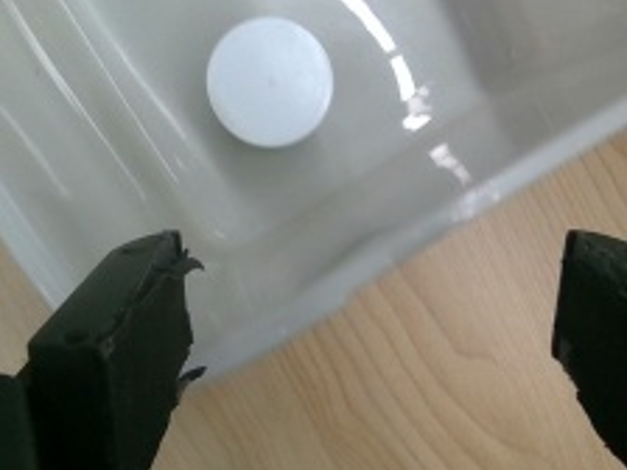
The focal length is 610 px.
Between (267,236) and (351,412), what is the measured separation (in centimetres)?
8.6

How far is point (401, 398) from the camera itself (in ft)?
0.87

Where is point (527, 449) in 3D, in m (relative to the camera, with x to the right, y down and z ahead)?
(0.097, 0.097, 0.272)

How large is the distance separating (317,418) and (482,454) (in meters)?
0.08

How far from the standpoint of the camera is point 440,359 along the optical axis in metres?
0.26

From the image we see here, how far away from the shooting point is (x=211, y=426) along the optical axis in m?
0.26

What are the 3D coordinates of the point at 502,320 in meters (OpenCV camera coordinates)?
(0.082, 0.037, 0.264)

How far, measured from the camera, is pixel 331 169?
9.85 inches

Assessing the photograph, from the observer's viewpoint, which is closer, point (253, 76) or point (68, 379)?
point (68, 379)

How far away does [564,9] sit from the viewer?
0.798 ft

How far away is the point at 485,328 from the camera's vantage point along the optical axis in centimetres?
26.4

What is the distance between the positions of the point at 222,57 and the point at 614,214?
0.18m

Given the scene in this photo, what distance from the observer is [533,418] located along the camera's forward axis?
0.27 metres

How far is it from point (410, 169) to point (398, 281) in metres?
0.05

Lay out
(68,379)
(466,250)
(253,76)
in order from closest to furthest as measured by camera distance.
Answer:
(68,379), (253,76), (466,250)

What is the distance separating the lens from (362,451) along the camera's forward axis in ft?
0.88

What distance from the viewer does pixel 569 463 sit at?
10.77 inches

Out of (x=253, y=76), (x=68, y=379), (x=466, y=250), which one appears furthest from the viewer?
(x=466, y=250)

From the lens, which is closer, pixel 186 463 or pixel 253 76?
pixel 253 76

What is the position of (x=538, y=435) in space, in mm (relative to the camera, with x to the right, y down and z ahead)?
(102, 90, 271)

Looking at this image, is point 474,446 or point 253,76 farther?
point 474,446

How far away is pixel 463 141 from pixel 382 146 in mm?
33

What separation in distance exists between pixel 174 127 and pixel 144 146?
0.01 meters
